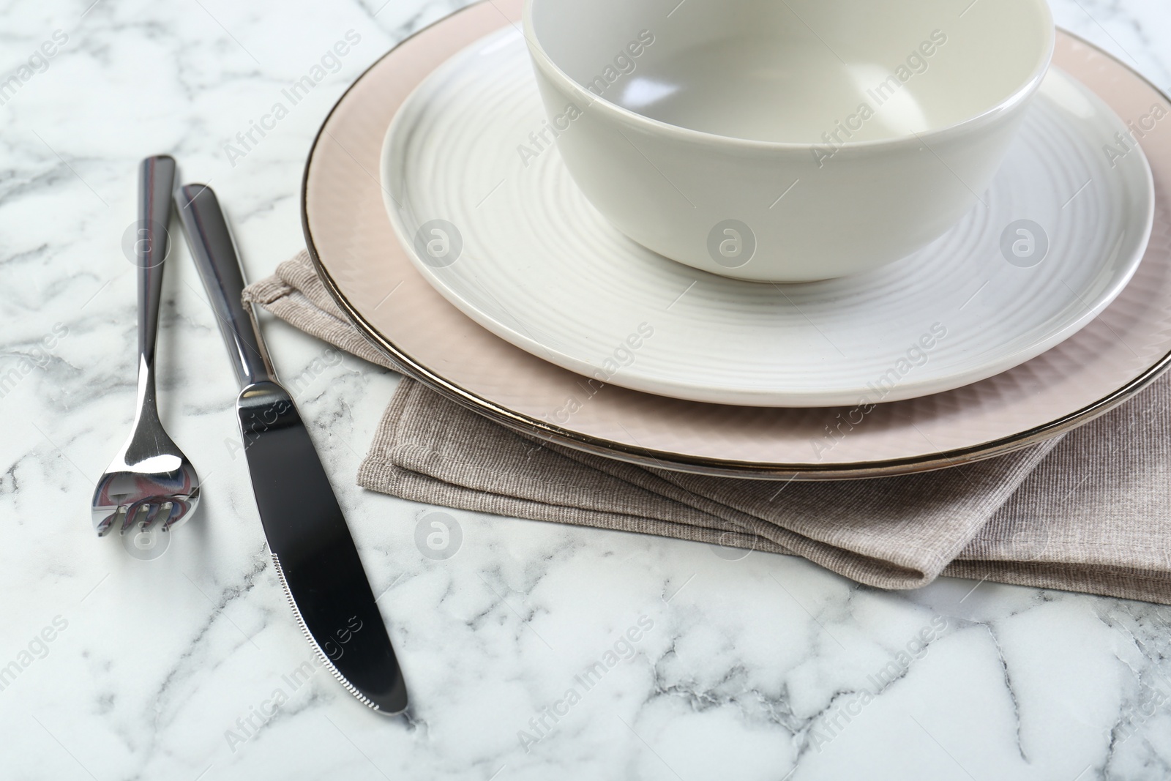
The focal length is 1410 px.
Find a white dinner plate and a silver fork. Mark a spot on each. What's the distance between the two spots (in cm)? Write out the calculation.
White dinner plate: at (727, 326), depth ≈ 38.9 cm
Silver fork: at (148, 446), depth ≈ 39.4 cm
Offset in the image plane ≈ 16.5 cm
Depth offset = 39.4 - 38.9 = 0.5 cm
Distance = sqrt(offset in the image plane^2 + depth offset^2) = sqrt(16.5^2 + 0.5^2) = 16.5 cm
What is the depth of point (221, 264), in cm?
45.4
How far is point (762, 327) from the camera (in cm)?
38.8
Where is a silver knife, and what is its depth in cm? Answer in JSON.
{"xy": [292, 484], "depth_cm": 38.8}
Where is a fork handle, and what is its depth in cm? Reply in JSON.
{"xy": [152, 246], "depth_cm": 46.1}
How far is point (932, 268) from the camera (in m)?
0.406
